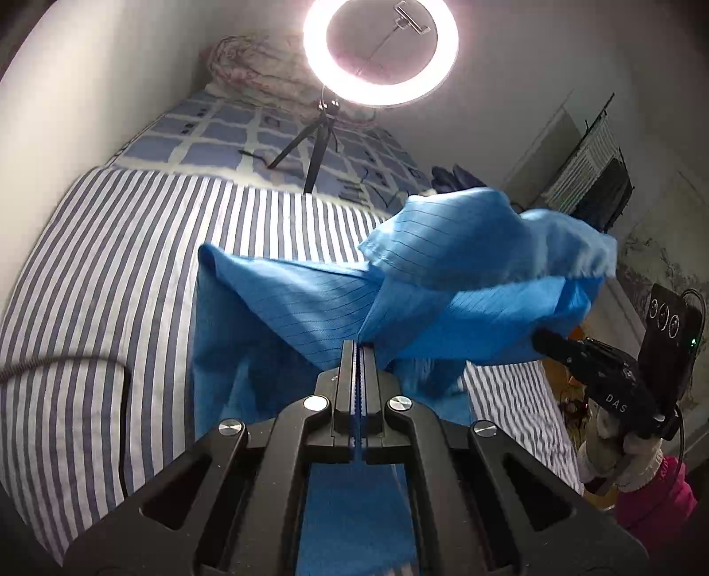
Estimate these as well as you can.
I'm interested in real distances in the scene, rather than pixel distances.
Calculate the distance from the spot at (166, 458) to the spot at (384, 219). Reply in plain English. That's roughly 582 millimetres.
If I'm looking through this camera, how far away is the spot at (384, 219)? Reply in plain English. Around 604 millimetres.
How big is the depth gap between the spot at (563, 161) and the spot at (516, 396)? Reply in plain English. I'd say 1380 millimetres.
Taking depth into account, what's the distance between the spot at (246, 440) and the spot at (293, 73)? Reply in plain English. approx 1056 millimetres
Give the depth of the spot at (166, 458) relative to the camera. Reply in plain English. It's 155 millimetres away.
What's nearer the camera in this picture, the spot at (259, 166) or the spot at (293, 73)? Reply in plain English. The spot at (259, 166) is closer.
